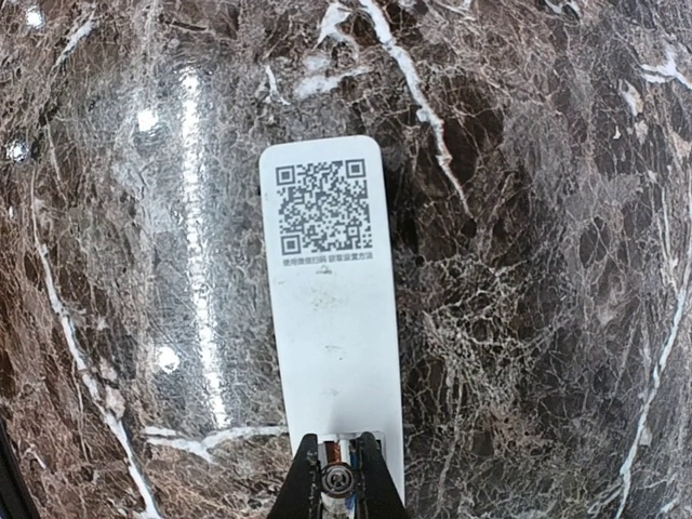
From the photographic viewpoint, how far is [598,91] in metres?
0.115

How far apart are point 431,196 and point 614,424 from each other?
0.131 m

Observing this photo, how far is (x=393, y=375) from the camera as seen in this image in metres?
0.103

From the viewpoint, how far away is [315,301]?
102 millimetres

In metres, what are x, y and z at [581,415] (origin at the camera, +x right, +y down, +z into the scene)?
(0.102, 0.064, 0.121)

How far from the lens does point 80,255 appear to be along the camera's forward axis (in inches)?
5.03

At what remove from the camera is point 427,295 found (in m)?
0.122

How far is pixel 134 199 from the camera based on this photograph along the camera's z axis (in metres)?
0.126

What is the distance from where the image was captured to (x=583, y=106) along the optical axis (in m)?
0.115

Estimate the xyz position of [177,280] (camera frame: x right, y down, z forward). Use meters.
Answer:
(-0.057, 0.007, 0.126)

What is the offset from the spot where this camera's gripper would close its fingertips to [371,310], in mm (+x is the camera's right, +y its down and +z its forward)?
(9, -38, 8)

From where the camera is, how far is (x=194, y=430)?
12.9 centimetres

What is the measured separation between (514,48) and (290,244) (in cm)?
11.4

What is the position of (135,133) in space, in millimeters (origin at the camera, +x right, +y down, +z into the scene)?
(-78, -49, 124)

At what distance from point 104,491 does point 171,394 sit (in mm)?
80

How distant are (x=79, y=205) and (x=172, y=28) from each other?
0.083 metres

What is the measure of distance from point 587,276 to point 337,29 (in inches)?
5.19

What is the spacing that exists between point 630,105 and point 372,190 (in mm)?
126

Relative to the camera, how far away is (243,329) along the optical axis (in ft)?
0.412

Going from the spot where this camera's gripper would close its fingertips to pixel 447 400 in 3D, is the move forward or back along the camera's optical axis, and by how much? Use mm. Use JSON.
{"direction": "forward", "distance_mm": 30}

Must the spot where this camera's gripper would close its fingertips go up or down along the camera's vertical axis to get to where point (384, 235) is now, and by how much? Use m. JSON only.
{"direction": "up", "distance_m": 0.059}

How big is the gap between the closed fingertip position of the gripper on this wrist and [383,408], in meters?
0.019
